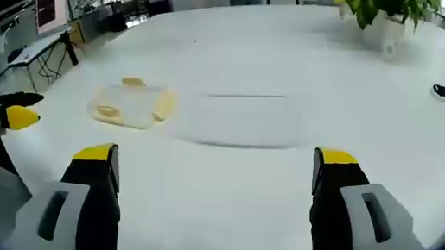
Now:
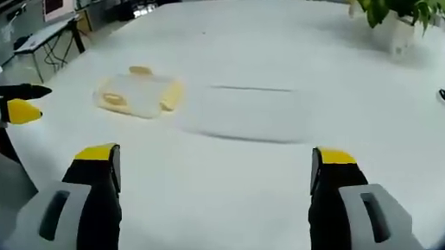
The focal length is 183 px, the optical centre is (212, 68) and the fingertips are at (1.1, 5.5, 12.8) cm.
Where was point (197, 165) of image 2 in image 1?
[192, 172]
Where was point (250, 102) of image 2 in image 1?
[243, 109]
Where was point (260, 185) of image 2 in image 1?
[257, 190]
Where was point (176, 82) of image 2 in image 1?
[168, 92]
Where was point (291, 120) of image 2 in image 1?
[285, 124]
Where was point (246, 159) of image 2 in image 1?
[242, 165]
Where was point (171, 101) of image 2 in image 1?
[164, 111]
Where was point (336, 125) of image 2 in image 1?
[331, 127]
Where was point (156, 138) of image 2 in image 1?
[150, 147]
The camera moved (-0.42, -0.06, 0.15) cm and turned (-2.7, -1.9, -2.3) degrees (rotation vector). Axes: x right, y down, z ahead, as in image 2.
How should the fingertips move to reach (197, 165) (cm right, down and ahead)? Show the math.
In image 1: (192, 172)
Lens distortion: too large to triangulate
Depth: about 19.9 cm
Right of the camera: about -1.8 cm
Down from the camera: about 11.7 cm
Offset = (right, down, depth) - fingertips = (-1.8, 11.7, 19.9) - (1.1, 5.5, 12.8) = (-2.9, 6.2, 7.1) cm
Would closing now pinch that exact spot? no
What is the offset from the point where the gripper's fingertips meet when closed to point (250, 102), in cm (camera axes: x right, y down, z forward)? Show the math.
In image 1: (243, 109)
Lens distortion: small
With the camera's turn undone = (243, 109) rotated by (2.7, 1.9, 2.3) degrees = (247, 102)
Disparity in x = 247 - 250 = -3 px, too small to triangulate
Depth: about 28.6 cm
Right of the camera: about 6.1 cm
Down from the camera: about 5.4 cm
Offset = (right, down, depth) - fingertips = (6.1, 5.4, 28.6) - (1.1, 5.5, 12.8) = (5.0, -0.1, 15.8) cm
Would closing now pinch that exact spot? no
